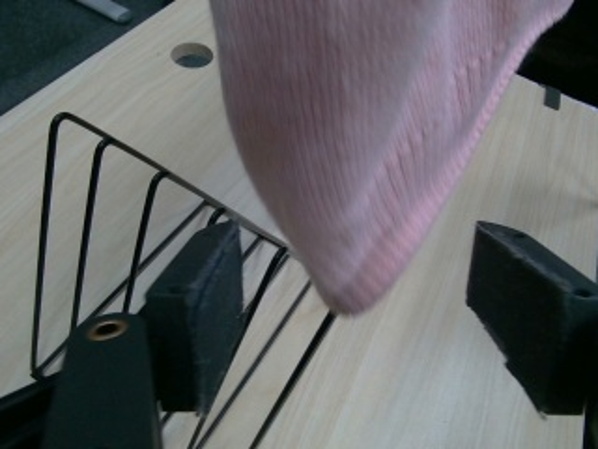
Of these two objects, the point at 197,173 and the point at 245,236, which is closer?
the point at 245,236

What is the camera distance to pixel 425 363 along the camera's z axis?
33.4 centimetres

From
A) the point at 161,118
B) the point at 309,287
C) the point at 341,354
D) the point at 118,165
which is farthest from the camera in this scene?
the point at 161,118

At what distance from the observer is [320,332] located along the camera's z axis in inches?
13.26

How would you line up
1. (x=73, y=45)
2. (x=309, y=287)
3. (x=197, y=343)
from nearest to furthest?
(x=197, y=343), (x=309, y=287), (x=73, y=45)

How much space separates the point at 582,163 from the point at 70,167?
1.903 ft

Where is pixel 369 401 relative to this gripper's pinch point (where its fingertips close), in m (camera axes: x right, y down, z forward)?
(0.039, 0.130, 0.201)

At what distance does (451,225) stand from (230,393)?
26.6 centimetres

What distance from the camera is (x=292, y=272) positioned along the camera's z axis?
14.30 inches

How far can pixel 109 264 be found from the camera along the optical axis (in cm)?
34.9

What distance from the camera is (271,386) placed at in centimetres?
31.1

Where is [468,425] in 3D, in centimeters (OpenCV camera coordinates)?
(13.4, 15.9, 31.2)

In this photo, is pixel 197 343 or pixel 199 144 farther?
pixel 199 144

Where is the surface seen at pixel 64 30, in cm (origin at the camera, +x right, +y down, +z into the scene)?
(-87.0, -72.0, 154.9)

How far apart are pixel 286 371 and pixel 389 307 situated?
0.347ft

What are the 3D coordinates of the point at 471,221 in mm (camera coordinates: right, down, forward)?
(183, -3, 419)

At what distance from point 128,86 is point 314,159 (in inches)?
16.81

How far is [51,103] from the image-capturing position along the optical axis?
17.04 inches

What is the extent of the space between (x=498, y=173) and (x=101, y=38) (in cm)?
159.8

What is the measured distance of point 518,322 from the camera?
82 millimetres

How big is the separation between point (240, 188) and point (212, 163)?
4.1 cm

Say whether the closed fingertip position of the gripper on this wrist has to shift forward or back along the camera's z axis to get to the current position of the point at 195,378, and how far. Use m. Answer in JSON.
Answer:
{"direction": "back", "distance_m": 0.041}

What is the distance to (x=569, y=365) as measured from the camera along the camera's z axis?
0.231 ft

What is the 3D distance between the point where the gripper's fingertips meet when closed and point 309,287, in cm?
25.0

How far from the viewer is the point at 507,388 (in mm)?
331

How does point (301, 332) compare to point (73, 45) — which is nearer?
point (301, 332)

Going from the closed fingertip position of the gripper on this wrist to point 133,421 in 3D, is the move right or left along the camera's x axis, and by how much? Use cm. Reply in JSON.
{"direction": "left", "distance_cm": 3.6}
